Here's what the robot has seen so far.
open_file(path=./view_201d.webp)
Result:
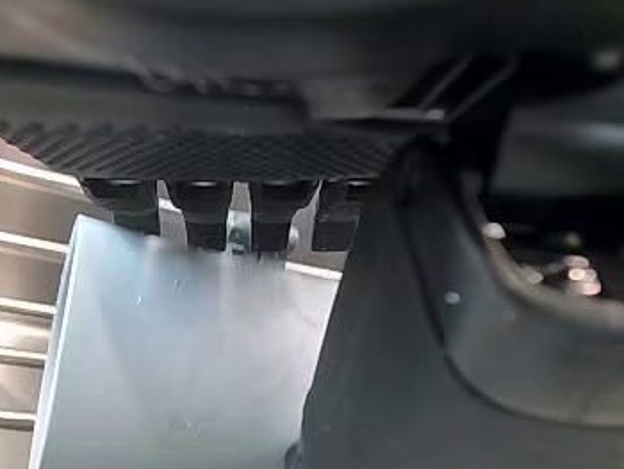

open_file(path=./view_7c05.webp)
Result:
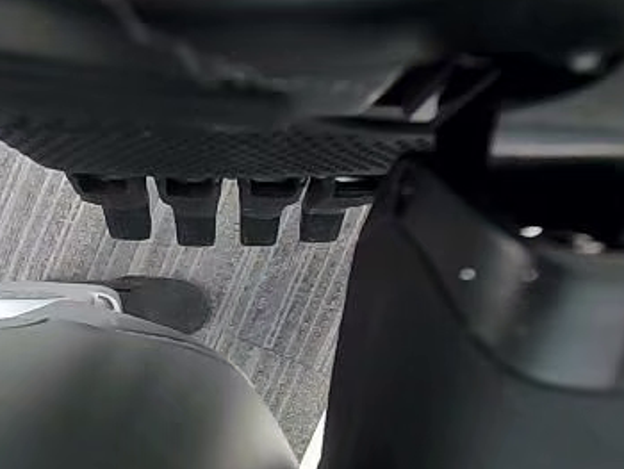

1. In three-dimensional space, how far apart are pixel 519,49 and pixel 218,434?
~2.3 inches
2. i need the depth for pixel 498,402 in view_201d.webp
~2.0 inches
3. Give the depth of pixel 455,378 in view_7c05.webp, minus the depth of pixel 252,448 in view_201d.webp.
-2.4 inches
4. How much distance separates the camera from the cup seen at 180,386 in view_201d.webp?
~4.2 inches
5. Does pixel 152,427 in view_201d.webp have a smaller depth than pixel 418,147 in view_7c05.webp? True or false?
false
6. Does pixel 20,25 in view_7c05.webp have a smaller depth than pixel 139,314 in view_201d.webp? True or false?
true
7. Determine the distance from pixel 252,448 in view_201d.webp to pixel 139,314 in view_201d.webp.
~1.5 inches
